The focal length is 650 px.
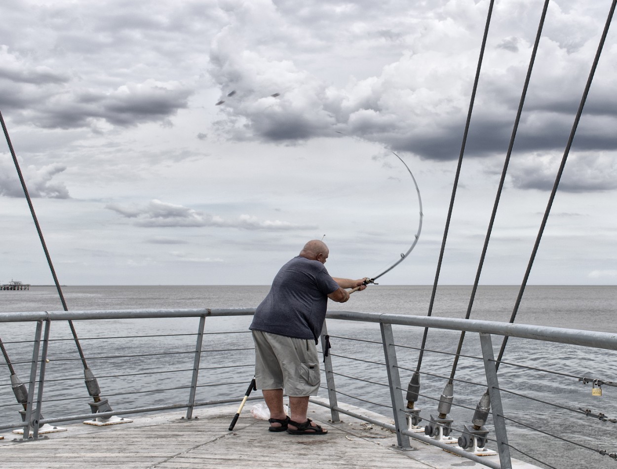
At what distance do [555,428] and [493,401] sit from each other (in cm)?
932

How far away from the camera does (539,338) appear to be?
2996mm

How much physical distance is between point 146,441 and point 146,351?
2098 centimetres

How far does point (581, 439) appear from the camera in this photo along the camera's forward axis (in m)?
10.8

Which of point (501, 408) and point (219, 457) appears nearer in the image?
point (501, 408)

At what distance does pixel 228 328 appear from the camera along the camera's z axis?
1556 inches

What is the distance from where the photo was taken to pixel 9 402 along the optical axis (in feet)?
44.7

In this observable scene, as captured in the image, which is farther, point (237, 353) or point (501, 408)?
point (237, 353)

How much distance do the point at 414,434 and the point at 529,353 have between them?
21.7 m

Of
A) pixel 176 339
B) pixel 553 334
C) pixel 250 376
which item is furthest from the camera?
pixel 176 339

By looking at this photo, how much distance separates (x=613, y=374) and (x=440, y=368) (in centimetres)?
470

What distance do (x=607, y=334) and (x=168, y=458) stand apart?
113 inches

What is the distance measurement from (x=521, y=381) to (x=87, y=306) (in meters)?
63.4

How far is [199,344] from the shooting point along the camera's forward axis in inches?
218

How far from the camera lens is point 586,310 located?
6831 cm

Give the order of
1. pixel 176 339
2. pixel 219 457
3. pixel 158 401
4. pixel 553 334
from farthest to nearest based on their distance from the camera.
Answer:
pixel 176 339 > pixel 158 401 > pixel 219 457 > pixel 553 334

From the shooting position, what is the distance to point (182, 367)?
20.8 meters

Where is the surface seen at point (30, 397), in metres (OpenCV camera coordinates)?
(-2.04, 1.20, 4.75)

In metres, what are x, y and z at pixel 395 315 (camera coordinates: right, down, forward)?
(0.58, 0.54, 4.32)

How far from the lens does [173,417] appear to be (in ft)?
18.2

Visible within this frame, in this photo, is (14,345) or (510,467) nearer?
(510,467)

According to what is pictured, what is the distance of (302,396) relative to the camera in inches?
185

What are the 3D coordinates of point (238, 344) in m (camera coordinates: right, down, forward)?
(-3.13, 4.89, 28.88)
